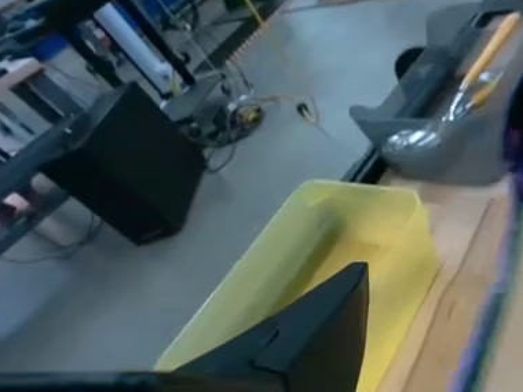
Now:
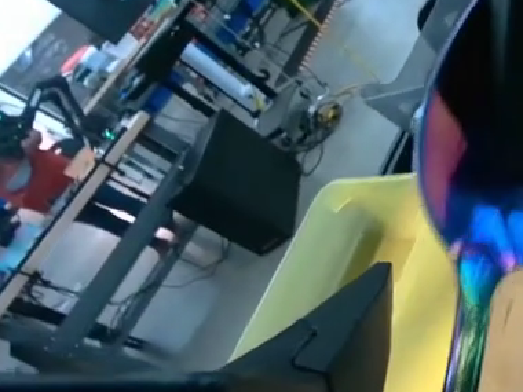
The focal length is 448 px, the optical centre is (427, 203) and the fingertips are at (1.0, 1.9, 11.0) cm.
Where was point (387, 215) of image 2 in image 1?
[351, 219]
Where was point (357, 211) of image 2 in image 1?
[325, 210]
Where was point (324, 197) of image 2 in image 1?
[301, 191]
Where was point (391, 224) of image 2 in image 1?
[352, 228]
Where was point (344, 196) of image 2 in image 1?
[319, 193]
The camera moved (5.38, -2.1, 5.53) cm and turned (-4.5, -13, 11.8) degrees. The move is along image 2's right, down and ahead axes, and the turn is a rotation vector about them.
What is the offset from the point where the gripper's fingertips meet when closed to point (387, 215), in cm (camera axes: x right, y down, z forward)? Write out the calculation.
In image 1: (351, 219)
Lens distortion: small
With the camera's turn undone = (351, 219) rotated by (4.5, 13, -11.8) degrees = (454, 189)
Shift in x = 454 - 387 = 67 px
Pixels from centre = 454 - 427 = 27 px
Depth = (focal length * move right - pixels from centre * move ahead) / shift = (448 * 5.38 - 27 * 5.53) / 67 = (2410.24 - 149.31) / 67 = 2260.93 / 67 = 33.7 cm
Right of the camera = (x - centre x) * depth / focal length = (387 - 427) * 33.7 / 448 = -3.0 cm
Down from the camera = (y - centre y) * depth / focal length = (215 - 203) * 33.7 / 448 = 0.9 cm
From the fingertips = (right, down, depth) - fingertips = (-3.0, 0.9, 33.7) - (1.0, 1.9, 11.0) = (-4.0, -1.0, 22.7) cm
If I closed now, would that point be between the fingertips? no
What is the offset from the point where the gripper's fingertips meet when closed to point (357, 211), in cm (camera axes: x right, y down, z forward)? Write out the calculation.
In image 1: (325, 210)
Lens distortion: small
With the camera's turn undone = (325, 210) rotated by (4.5, 13, -11.8) degrees = (428, 185)
Shift in x = 428 - 357 = 71 px
Pixels from centre = 428 - 427 = 1 px
Depth = (focal length * move right - pixels from centre * move ahead) / shift = (448 * 5.38 - 1 * 5.53) / 71 = (2410.24 - 5.53) / 71 = 2404.71 / 71 = 33.9 cm
Right of the camera = (x - centre x) * depth / focal length = (357 - 427) * 33.9 / 448 = -5.3 cm
Down from the camera = (y - centre y) * depth / focal length = (211 - 203) * 33.9 / 448 = 0.6 cm
From the fingertips = (right, down, depth) - fingertips = (-5.3, 0.6, 33.9) - (1.0, 1.9, 11.0) = (-6.3, -1.3, 22.9) cm
If I closed now, would that point be between the fingertips? no
